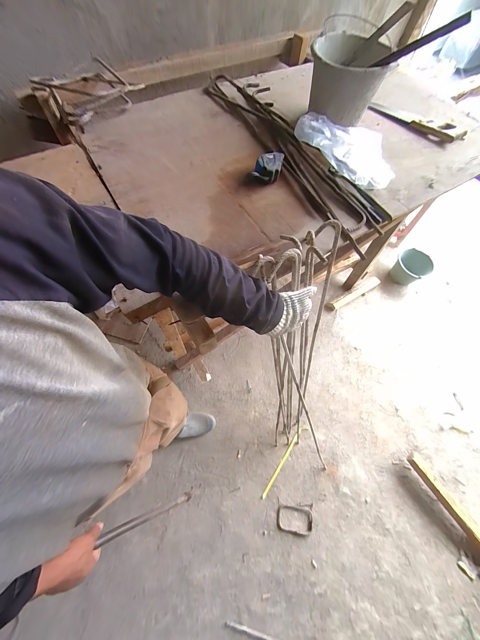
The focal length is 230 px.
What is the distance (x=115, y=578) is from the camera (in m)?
0.975

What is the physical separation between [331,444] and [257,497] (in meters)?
0.454

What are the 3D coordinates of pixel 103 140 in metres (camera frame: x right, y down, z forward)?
(-0.387, -0.511, 0.648)

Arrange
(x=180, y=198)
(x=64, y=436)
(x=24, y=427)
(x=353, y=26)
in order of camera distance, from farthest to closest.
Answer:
(x=353, y=26)
(x=180, y=198)
(x=64, y=436)
(x=24, y=427)

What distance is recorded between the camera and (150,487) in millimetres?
1089

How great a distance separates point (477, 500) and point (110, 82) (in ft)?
7.626

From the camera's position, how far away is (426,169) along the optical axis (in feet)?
2.180

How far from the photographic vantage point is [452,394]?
1.335m

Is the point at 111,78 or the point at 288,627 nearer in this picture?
the point at 111,78

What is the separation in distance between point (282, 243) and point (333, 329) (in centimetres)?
109.3

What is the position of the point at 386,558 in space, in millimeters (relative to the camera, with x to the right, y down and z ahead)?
(653, 1059, 1029)

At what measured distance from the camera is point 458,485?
115.7cm

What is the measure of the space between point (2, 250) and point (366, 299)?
1747mm

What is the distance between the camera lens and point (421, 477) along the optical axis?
1100mm

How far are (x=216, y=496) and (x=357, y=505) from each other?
2.219 ft

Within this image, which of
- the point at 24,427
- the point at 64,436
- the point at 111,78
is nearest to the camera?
the point at 24,427

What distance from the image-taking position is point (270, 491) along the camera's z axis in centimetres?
112.7

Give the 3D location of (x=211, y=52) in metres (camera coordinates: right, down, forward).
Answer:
(-0.109, -1.016, 0.868)

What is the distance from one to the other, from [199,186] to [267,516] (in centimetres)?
137.1

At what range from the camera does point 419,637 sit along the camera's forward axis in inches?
36.50

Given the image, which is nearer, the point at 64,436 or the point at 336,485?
the point at 64,436

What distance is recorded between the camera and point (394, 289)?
1633 millimetres
